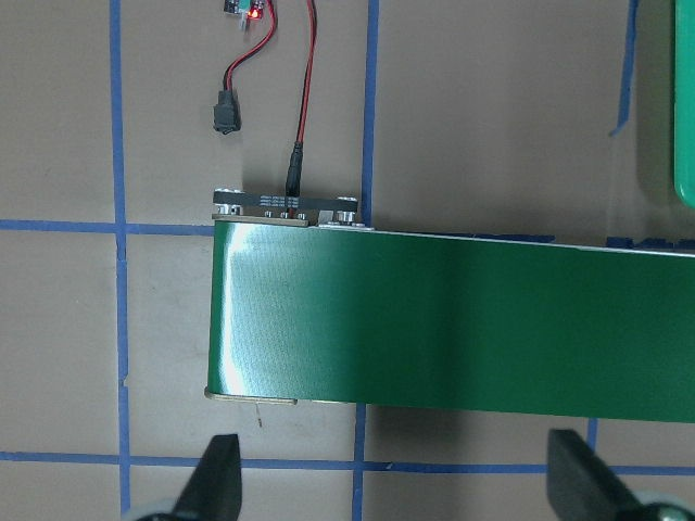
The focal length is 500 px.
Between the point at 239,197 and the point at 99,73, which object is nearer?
the point at 239,197

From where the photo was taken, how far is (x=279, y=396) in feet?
1.418

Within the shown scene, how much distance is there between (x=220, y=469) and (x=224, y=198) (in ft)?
1.042

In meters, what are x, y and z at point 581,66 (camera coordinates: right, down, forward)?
(0.219, -0.186, 0.476)

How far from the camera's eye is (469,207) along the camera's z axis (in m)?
0.490

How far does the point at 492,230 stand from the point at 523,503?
288mm

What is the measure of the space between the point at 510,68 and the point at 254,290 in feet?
1.034

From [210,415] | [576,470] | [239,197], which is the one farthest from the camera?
[210,415]

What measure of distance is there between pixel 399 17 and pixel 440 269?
9.45 inches

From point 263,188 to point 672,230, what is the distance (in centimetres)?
40.4

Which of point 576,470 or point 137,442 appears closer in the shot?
point 576,470

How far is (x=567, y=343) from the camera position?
0.432 metres

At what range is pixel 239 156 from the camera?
48.2cm

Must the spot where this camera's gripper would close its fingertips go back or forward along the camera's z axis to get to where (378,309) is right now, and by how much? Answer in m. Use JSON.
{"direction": "forward", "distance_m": 0.267}

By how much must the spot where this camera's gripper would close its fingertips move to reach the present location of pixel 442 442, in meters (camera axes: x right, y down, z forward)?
(0.082, 0.127, 0.357)

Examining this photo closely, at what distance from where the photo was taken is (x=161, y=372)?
1.660 feet

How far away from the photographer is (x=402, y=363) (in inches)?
16.98

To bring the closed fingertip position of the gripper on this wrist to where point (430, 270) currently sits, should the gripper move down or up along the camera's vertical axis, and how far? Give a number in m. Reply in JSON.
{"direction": "up", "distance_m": 0.050}

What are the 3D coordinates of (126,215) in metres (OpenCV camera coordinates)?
(-0.217, -0.046, 0.487)

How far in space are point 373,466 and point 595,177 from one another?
36.4 centimetres

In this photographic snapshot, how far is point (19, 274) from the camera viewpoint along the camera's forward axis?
492 mm

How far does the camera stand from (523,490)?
1.720 feet

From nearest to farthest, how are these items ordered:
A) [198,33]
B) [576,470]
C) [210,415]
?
[576,470], [198,33], [210,415]

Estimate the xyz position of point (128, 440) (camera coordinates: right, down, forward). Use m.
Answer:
(-0.226, 0.182, 0.514)

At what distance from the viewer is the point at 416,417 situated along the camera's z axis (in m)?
0.514

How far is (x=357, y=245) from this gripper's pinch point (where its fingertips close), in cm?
27.1
